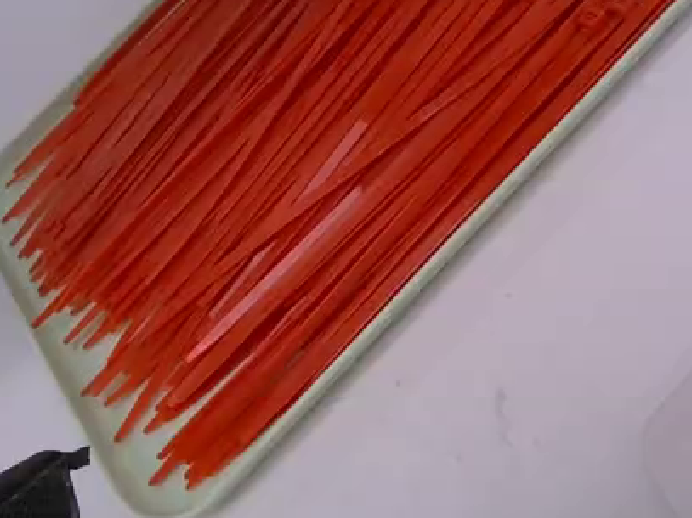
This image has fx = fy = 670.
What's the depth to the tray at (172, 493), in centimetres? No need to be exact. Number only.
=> 28
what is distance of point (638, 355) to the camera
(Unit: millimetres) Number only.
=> 223
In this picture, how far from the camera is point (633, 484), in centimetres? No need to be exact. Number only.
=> 21
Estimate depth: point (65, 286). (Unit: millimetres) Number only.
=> 345
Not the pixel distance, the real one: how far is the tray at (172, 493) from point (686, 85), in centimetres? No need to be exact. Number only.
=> 26
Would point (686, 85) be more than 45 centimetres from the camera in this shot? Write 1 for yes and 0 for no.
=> 0
